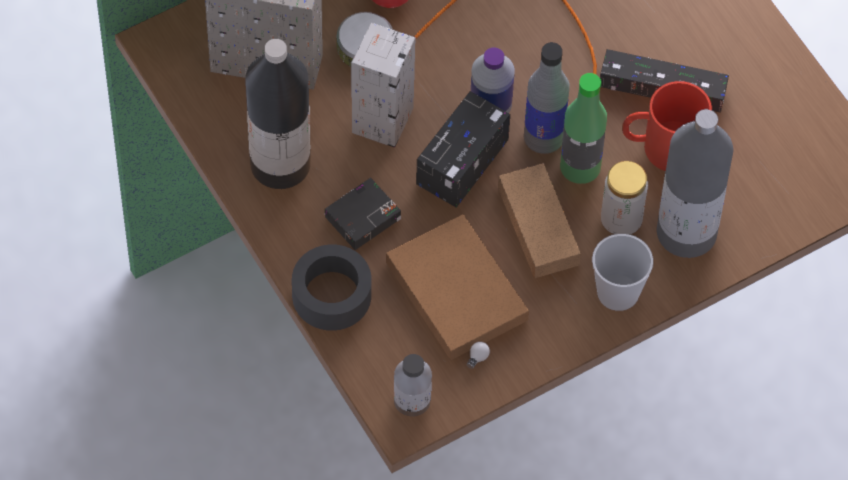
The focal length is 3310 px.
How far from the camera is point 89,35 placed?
5840mm

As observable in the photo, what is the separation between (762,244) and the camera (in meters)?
4.772

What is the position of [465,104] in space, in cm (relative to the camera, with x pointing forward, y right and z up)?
(479.3, 6.0, 19.6)

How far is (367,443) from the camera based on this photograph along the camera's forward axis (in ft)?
17.913

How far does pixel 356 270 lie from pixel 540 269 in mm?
264

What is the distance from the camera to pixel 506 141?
15.893 feet

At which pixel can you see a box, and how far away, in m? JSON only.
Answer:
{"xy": [539, 220], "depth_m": 4.744}

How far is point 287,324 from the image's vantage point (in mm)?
5566

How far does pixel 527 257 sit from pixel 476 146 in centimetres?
17.6

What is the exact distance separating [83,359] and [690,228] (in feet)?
4.211

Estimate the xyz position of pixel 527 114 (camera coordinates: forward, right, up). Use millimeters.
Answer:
(4781, 149, 181)

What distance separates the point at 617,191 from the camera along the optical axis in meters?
4.674

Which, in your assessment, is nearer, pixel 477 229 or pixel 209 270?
pixel 477 229

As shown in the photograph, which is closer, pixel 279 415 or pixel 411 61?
pixel 411 61

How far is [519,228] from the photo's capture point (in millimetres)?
4741

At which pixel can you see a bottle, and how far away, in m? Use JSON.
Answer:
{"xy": [494, 78], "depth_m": 4.782}

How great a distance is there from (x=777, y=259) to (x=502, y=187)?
0.408 m

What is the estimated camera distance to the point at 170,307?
557.8cm

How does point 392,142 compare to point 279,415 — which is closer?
point 392,142
